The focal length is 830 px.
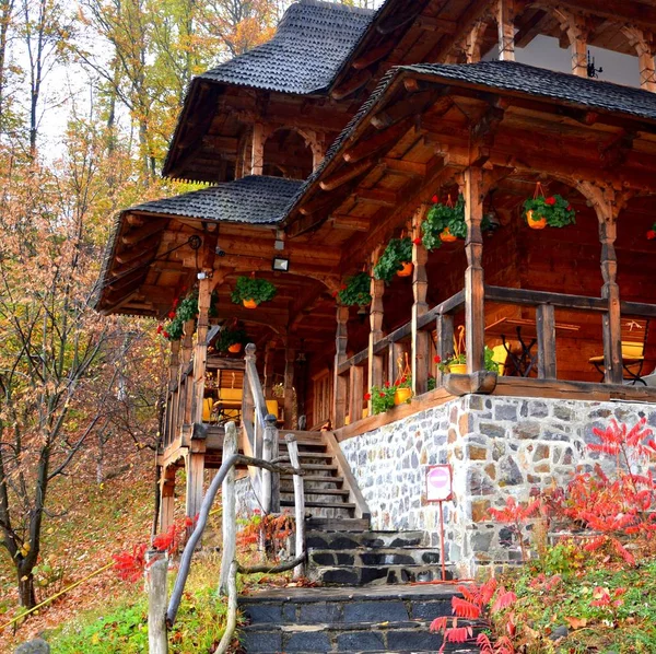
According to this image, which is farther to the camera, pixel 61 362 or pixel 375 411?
pixel 61 362

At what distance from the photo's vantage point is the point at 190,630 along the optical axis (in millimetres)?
5742

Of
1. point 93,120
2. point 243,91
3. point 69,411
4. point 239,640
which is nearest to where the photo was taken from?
point 239,640

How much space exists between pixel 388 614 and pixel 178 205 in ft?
22.6

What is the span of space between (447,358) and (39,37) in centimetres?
2182

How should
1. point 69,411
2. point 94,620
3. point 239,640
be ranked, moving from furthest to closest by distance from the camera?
point 69,411 > point 94,620 > point 239,640

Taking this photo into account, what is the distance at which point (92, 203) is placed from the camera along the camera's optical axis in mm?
16953

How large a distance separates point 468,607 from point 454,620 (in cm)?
21

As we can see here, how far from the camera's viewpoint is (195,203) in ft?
38.8

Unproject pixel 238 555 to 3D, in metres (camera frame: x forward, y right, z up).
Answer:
(8.47, -0.91, -2.33)

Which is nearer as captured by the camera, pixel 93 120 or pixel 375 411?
pixel 375 411

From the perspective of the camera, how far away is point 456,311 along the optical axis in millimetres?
9156

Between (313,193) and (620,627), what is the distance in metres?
6.51

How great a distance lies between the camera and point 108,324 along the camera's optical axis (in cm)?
1631

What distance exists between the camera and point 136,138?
2858 centimetres

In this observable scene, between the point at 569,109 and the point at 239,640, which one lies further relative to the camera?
the point at 569,109

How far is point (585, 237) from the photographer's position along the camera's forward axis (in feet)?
39.8

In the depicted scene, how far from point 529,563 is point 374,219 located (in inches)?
229

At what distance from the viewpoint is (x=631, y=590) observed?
19.7ft

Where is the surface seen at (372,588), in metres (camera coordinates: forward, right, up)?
(7.39, 0.40, -2.34)

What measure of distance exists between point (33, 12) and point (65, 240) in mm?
13028

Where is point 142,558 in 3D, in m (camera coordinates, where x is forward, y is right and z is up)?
(10.94, -2.45, -3.06)

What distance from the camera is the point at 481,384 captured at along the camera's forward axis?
317 inches
